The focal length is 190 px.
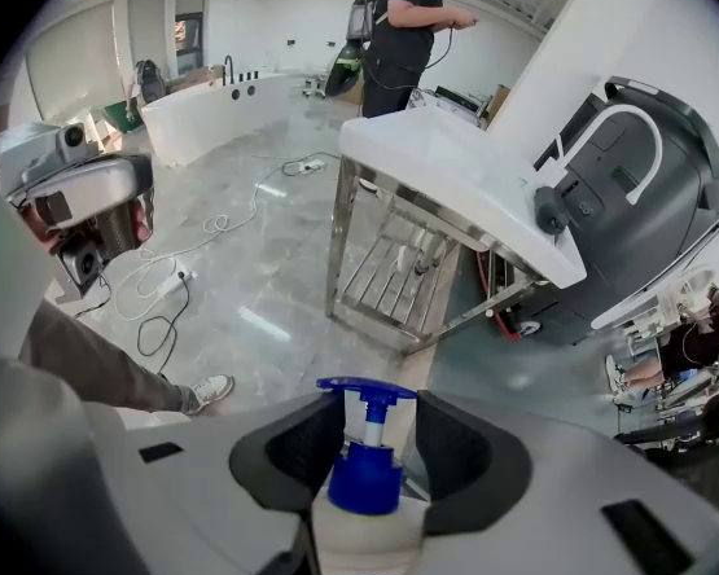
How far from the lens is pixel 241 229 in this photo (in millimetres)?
1085

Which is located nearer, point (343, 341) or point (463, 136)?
point (463, 136)

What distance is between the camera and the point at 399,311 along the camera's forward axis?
968 mm

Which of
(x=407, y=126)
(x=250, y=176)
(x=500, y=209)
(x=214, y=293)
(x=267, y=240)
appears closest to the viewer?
(x=500, y=209)

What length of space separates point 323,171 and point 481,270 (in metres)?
1.431

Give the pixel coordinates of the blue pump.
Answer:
(365, 389)

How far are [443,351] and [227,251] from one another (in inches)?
46.47

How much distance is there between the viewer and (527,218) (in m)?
0.294

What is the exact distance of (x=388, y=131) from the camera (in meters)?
0.287

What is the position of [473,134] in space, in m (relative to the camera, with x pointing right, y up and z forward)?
(0.387, 0.556, 0.523)

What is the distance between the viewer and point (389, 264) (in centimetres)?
114.4

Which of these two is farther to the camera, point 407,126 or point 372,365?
point 372,365

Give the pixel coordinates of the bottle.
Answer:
(365,474)

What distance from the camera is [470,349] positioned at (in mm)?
636

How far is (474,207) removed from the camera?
0.254 meters

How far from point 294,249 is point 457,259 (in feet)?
2.898

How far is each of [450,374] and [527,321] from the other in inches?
17.04

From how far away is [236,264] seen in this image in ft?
3.199

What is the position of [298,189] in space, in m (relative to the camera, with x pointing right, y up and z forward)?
(-0.456, 0.715, 1.344)
